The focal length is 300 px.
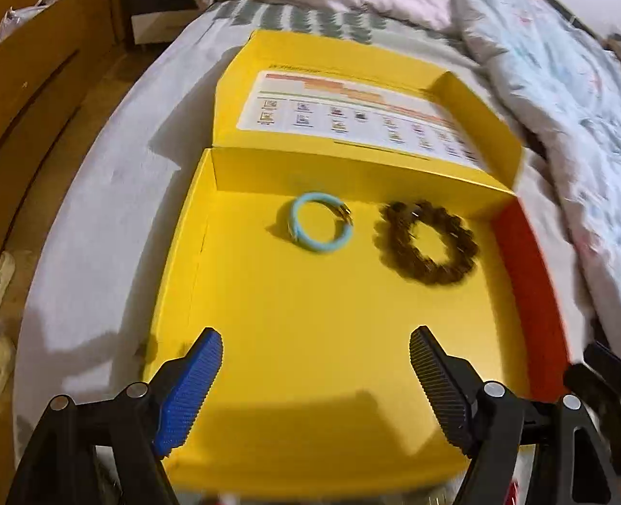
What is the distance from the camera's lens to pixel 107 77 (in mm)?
968

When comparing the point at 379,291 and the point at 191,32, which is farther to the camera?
the point at 191,32

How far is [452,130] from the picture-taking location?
335 mm

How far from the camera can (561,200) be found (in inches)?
13.98

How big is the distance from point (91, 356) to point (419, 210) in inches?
12.83

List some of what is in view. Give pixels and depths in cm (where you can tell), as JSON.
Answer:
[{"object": "open yellow box", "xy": [309, 353], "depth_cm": 21.3}, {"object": "crumpled quilt", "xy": [588, 122]}, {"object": "light blue bangle", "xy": [319, 229]}, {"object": "dark brown beaded bracelet", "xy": [426, 249]}]

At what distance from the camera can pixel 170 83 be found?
347 millimetres

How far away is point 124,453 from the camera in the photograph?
1.85 inches

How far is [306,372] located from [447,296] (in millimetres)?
145

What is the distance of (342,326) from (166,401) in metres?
0.173

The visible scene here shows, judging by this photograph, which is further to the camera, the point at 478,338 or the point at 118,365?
the point at 478,338

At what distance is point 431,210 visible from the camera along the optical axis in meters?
0.285

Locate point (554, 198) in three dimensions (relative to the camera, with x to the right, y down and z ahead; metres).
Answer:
(0.409, -0.091, 0.367)

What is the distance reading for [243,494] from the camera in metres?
0.118

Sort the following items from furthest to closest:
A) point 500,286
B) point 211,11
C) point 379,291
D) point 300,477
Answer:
point 211,11, point 500,286, point 379,291, point 300,477

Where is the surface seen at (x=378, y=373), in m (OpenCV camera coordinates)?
(0.052, 0.092, 0.210)

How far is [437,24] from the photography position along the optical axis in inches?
23.60

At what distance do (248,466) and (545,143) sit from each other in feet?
2.023
